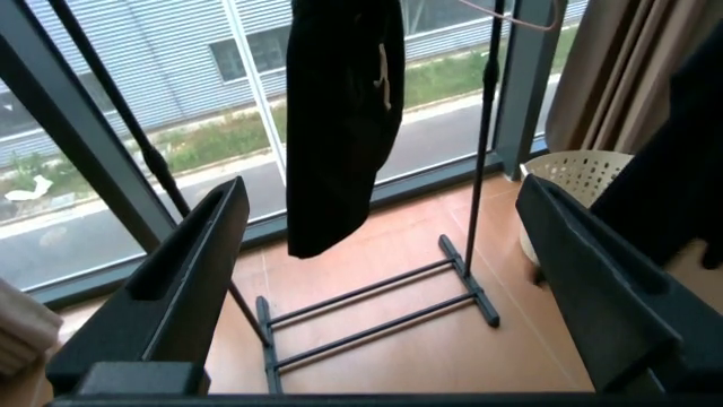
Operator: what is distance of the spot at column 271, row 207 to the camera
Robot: roughly 160.0 cm
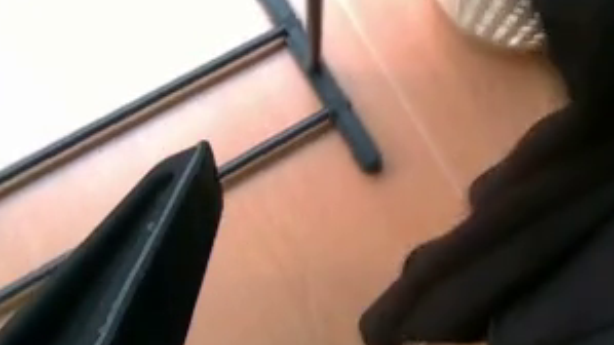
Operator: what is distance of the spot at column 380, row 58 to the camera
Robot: roughly 118.3 cm
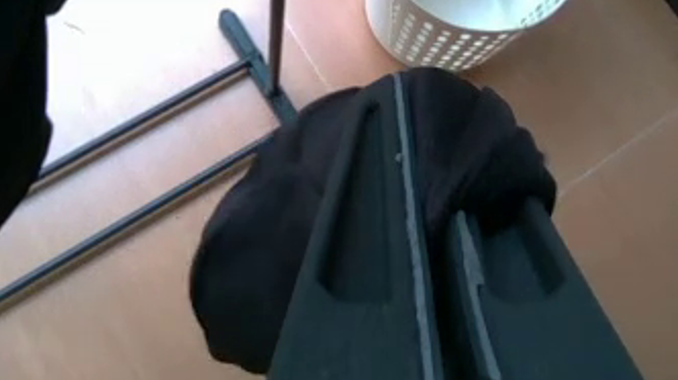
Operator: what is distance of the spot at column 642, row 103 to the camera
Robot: roughly 146.0 cm
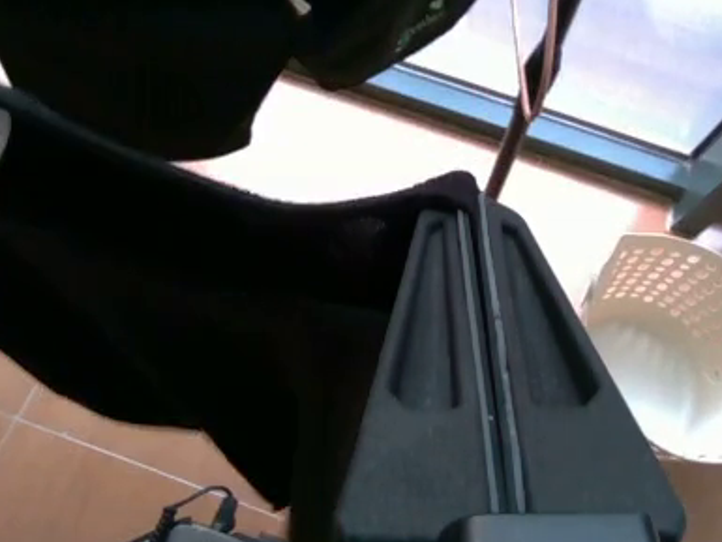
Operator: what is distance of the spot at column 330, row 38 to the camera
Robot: roughly 65.4 cm
